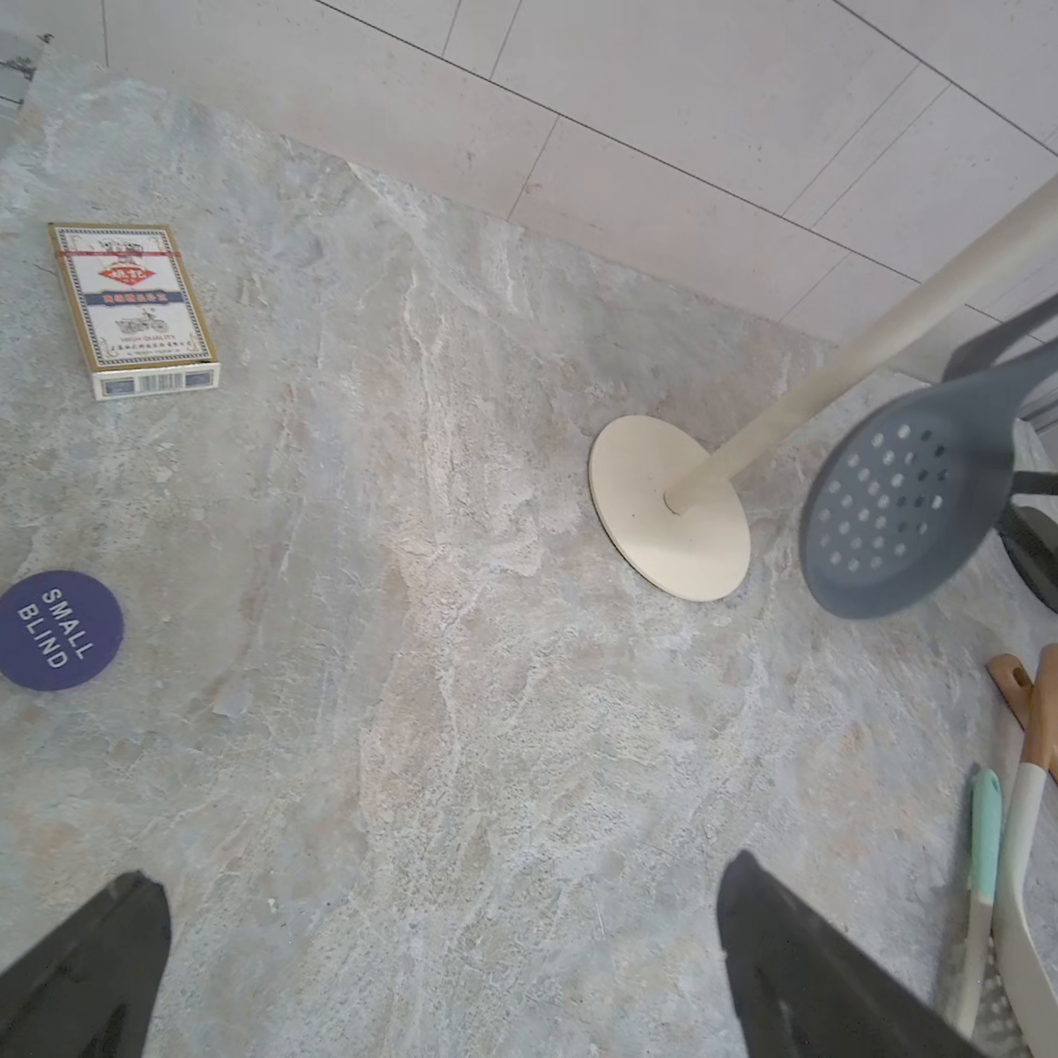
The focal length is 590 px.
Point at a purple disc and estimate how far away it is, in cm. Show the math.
Position in the image: (55, 619)
Edges: (54, 570), (54, 689)
Size in the image = 689 - 570 = 119 px
Physical size: about 4.7 cm
Depth = focal length * physical size / size in the image = 590 * 4.7 / 119 = 23.3 cm
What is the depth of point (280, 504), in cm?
30.4
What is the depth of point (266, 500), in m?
0.302
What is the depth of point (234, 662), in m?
0.264
